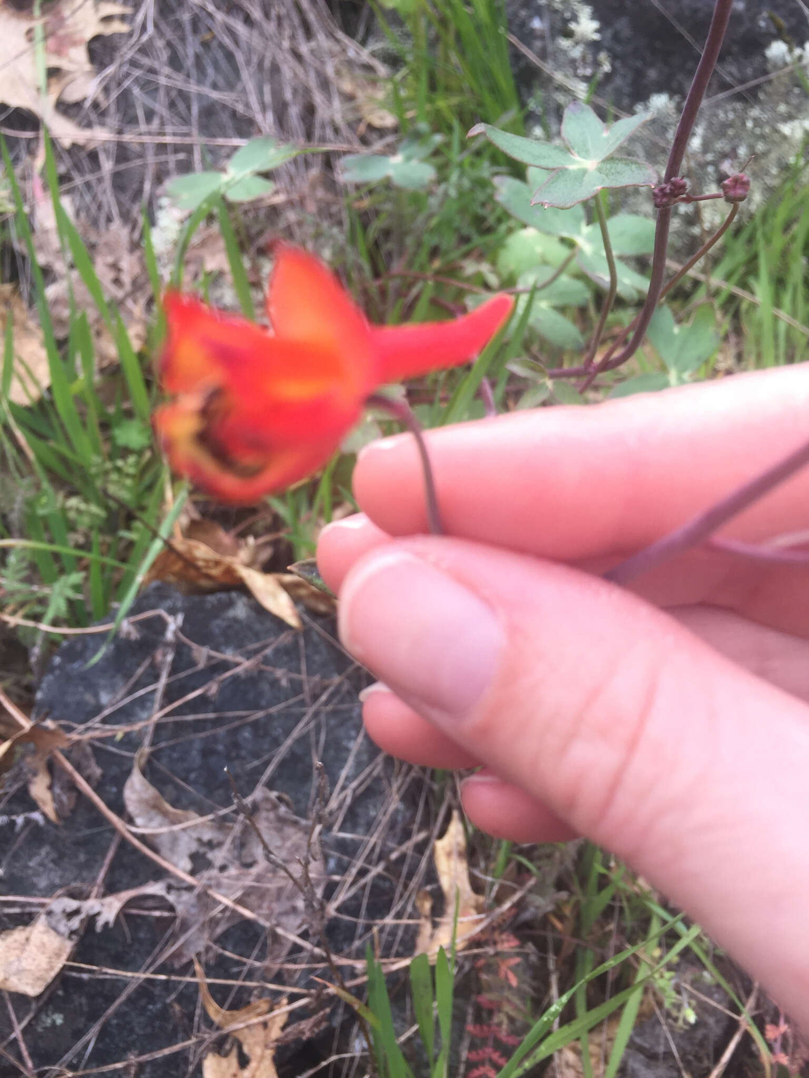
The spot at pixel [453, 675] lies at roughly 193 millimeters from the camera.
The estimated depth of the palmate leaf @ [575, 158] from the camera is 245 millimeters.
Looking through the camera, the dried brown leaf @ [227, 861] is about 275 millimeters away.
From the lens, the spot at pixel [159, 720] is about 292 millimeters away.
The straight-line distance between the palmate leaf @ [575, 158] and the dried brown leaf @ [227, 861] is 210 millimeters.
The distance from the camera to the spot at pixel [158, 862] is 272 millimeters.
The distance between the lens and the spot at pixel [383, 570] is 194 millimeters.
